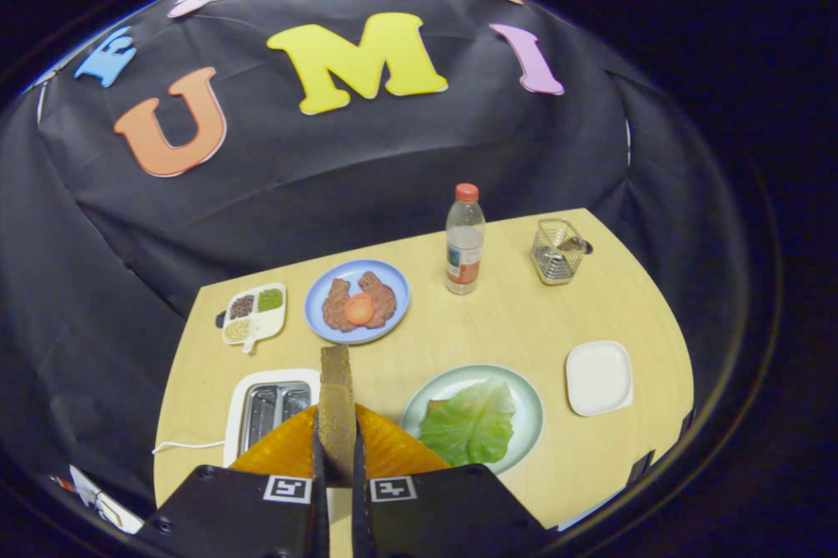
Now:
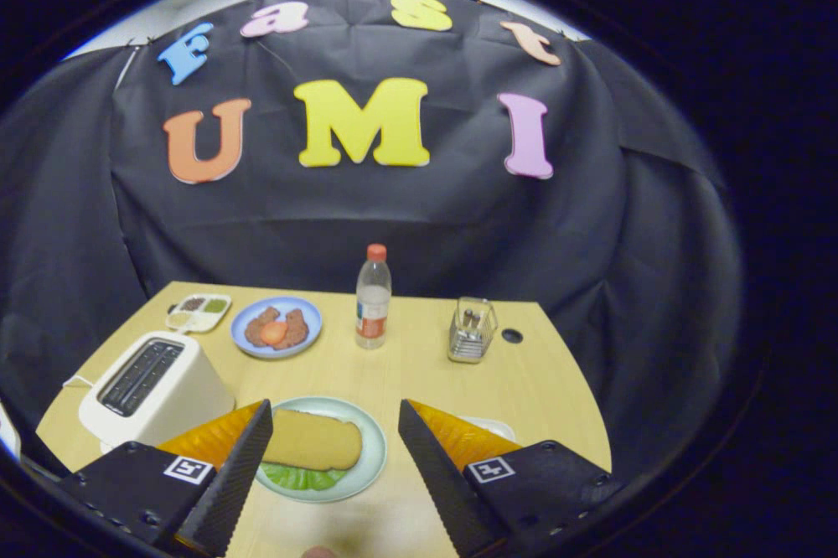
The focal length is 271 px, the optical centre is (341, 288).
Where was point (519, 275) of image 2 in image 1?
[556, 183]
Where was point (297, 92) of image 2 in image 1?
[271, 43]
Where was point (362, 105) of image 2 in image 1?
[356, 42]
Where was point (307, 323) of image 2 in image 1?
[388, 285]
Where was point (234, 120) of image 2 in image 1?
[201, 91]
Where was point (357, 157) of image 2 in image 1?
[369, 93]
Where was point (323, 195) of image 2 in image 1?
[343, 140]
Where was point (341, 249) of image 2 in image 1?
[383, 190]
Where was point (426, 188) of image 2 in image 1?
[453, 112]
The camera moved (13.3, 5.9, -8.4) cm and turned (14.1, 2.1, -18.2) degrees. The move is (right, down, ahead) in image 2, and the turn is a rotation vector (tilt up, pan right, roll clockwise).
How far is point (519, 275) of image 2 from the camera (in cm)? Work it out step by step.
In image 1: (556, 183)
Lens distortion: too large to triangulate
Depth by eye ≈ 73.2 cm
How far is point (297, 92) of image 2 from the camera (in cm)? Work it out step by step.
In image 1: (271, 43)
Lens distortion: too large to triangulate
Depth by eye ≈ 54.3 cm
